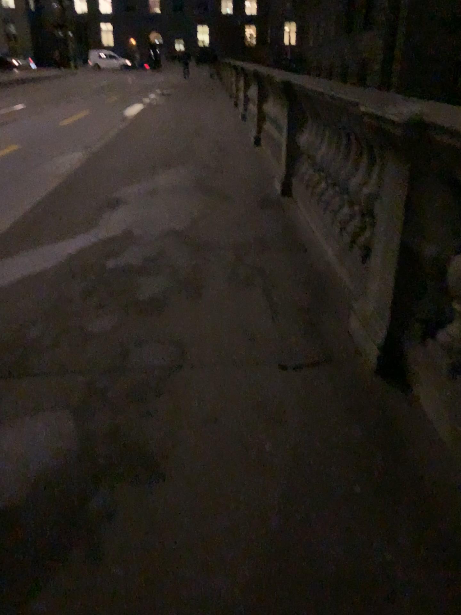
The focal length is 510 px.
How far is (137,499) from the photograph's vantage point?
5.41ft

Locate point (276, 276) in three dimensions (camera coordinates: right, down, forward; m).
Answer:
(0.29, -0.15, 3.25)

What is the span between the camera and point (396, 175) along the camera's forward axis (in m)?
2.03

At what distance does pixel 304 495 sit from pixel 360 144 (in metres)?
2.06

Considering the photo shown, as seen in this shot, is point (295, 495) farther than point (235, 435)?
No

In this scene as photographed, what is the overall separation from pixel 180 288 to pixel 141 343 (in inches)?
26.2

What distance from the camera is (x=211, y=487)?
66.4 inches

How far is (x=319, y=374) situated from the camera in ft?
7.40

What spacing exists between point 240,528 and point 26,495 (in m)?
0.71

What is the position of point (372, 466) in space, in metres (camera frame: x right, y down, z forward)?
(0.49, 0.56, 1.75)

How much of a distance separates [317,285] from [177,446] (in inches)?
61.0

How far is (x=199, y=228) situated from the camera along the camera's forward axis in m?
4.15

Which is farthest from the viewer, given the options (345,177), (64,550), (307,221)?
(307,221)

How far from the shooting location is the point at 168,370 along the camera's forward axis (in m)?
2.32

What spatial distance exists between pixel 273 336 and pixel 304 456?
86cm

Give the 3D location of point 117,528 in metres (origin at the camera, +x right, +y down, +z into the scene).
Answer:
(-0.34, 0.69, 1.55)

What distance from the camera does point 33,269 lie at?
137 inches

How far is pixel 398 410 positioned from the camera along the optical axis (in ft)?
6.53

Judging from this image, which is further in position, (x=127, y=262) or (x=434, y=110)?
(x=127, y=262)

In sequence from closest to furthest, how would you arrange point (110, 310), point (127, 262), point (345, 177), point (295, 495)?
point (295, 495), point (110, 310), point (345, 177), point (127, 262)

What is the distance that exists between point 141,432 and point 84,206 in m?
3.36

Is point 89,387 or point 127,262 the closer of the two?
point 89,387

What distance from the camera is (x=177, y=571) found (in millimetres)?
1412
